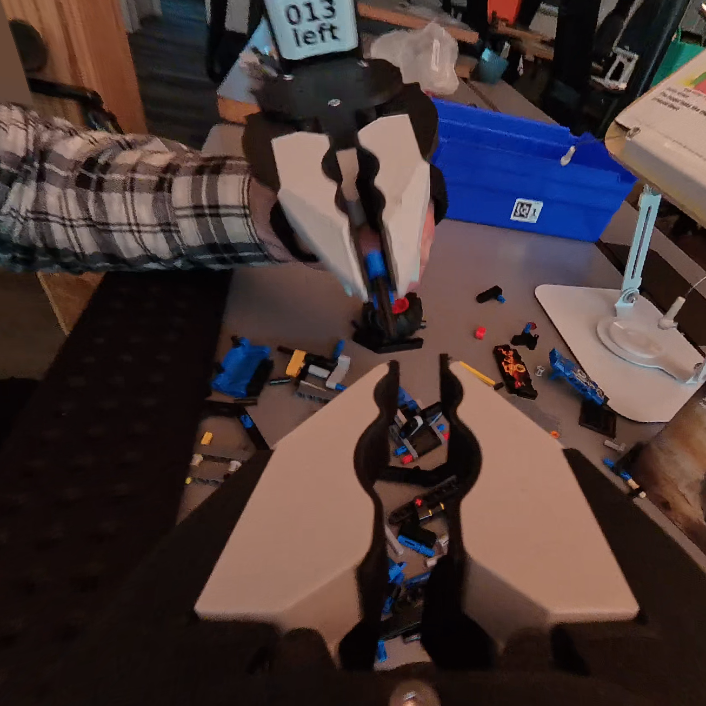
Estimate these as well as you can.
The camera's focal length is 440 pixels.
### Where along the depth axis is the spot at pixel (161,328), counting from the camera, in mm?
Roughly 356 mm.

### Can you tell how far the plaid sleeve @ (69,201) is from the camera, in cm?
Roughly 37.6 cm.

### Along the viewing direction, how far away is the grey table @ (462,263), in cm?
Roughly 54.4 cm.

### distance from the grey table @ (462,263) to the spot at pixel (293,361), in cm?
Roughly 28.5 cm.

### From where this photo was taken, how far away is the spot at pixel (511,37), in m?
Roughly 3.921 m.

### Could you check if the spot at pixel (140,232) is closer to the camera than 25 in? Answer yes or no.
Yes.

